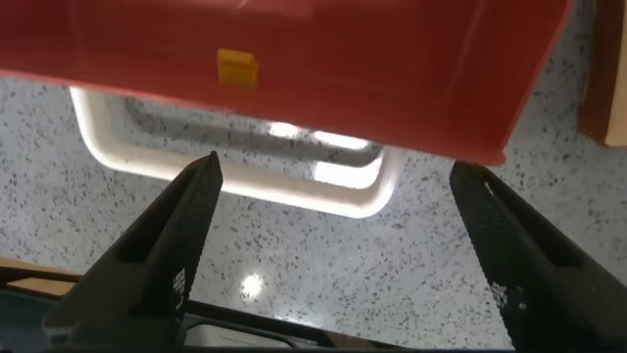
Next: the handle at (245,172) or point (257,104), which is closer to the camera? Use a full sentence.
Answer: Of the handle at (245,172) and point (257,104), the one in front from the camera's view is point (257,104).
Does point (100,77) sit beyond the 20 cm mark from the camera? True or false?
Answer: False
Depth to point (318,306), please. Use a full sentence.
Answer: From the viewpoint of this photo, point (318,306) is 23.5 cm away.
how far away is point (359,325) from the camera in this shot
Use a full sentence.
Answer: In this image, the depth of point (359,325) is roughly 23.9 cm.
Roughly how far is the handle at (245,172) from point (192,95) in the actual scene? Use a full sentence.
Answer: From the handle at (245,172) to point (192,95) it is 6.9 cm.
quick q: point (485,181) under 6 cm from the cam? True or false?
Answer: False
